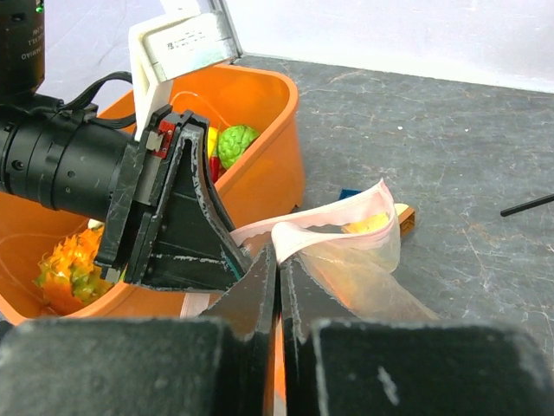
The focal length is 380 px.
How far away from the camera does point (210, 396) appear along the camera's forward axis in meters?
0.03

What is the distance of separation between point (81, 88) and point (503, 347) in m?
0.82

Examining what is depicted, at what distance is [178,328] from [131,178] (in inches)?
6.86

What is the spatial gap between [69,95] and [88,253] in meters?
0.43

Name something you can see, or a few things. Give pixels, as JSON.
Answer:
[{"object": "stiffer pink zipper", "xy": [325, 217]}]

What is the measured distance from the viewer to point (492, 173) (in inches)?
19.45

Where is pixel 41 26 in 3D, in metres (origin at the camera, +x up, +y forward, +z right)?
(0.084, 0.174, -0.109)

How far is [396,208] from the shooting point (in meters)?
0.46

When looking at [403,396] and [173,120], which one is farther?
[173,120]

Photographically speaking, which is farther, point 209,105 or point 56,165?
point 209,105

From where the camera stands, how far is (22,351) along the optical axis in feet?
0.11

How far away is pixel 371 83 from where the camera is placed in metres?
0.70

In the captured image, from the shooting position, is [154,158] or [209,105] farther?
[209,105]

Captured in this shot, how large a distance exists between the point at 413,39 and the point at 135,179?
0.64 metres

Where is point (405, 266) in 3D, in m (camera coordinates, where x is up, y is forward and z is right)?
(-0.069, 0.438, 0.152)

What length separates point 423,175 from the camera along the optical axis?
52.2 cm

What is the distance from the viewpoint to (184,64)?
0.19 m

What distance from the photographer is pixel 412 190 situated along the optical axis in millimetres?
510
